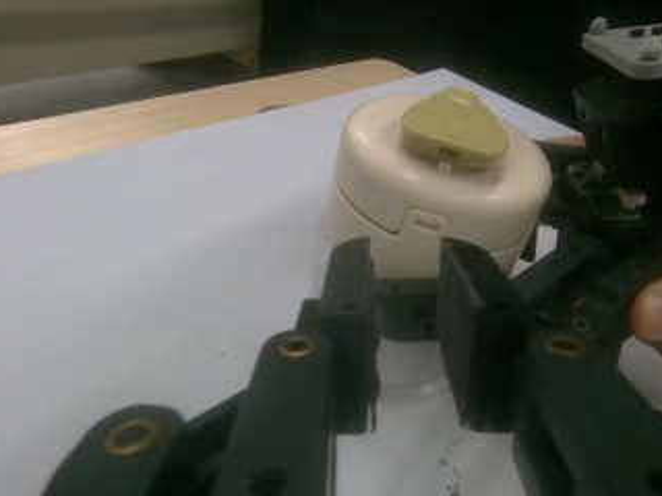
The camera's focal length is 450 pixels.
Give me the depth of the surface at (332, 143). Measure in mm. 379
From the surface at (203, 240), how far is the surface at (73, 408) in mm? 111
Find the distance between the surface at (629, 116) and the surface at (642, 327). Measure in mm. 66
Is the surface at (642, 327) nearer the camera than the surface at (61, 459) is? Yes
